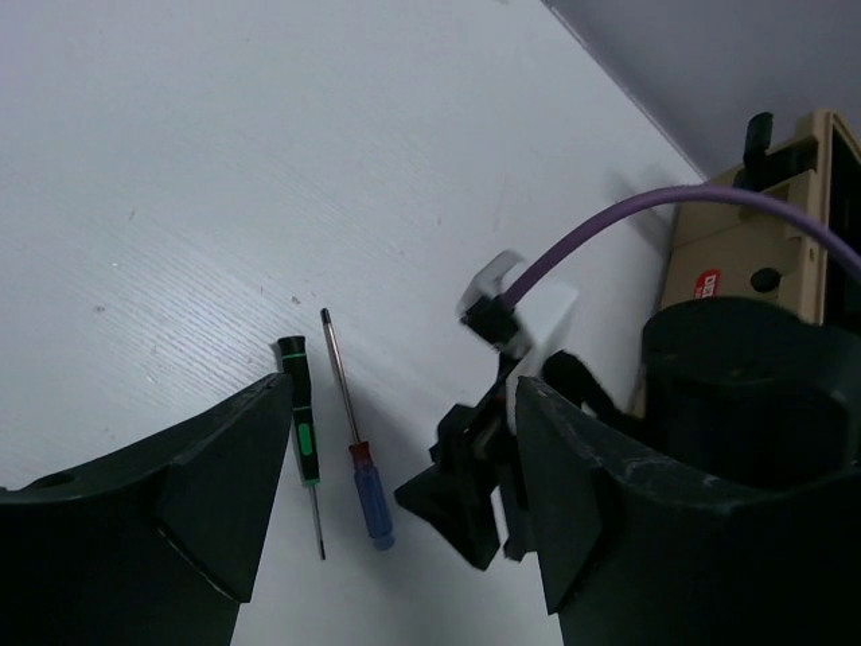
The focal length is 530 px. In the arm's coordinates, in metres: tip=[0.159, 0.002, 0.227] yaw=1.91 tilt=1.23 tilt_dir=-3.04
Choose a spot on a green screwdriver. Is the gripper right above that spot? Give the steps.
Green screwdriver: at (293, 362)
Spot straight below the gripper: (216, 435)
Offset right in the image ~ 0.042 m
Offset up in the image ~ 0.049 m
Image right, in the arm's axes = (cos(yaw), sin(yaw)) = (cos(1.91), sin(1.91)) = (-0.333, 0.943)
Image up, in the arm's axes = (-sin(yaw), cos(yaw)) = (-0.943, -0.333)
Move = offset right * image right + offset up * image up = 0.042 * (-0.333, 0.943) + 0.049 * (-0.943, -0.333) = (-0.060, 0.023) m
Target = tip + move = (0.159, 0.002) + (-0.060, 0.023) = (0.099, 0.025) m
Distance to move = sqrt((-0.060)**2 + 0.023**2) = 0.064 m
Lined up (within 0.02 m)? 0.064 >= 0.02, so no
